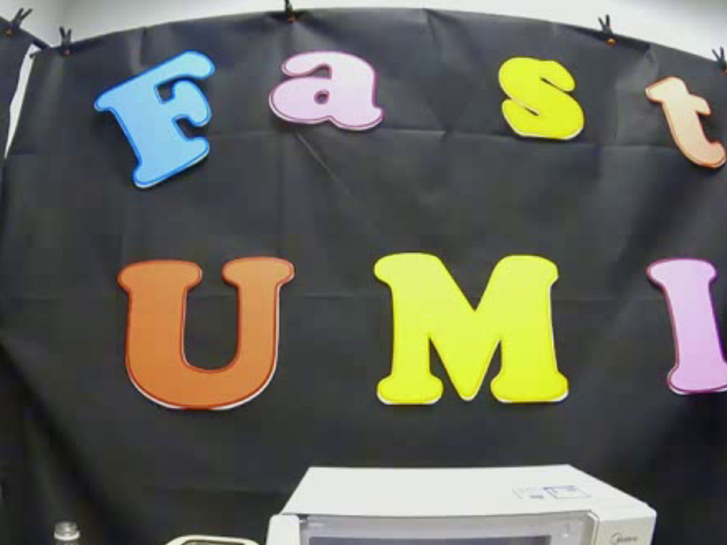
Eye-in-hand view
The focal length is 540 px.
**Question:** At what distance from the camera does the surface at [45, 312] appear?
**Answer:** About 0.825m

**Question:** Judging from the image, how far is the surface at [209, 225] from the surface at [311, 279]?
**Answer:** About 0.214m

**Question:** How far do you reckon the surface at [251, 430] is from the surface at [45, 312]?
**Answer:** About 0.451m

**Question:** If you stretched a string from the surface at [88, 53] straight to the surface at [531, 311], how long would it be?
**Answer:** About 1.116m

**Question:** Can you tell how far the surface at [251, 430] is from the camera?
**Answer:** About 0.809m

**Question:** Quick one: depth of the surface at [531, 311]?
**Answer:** About 0.888m

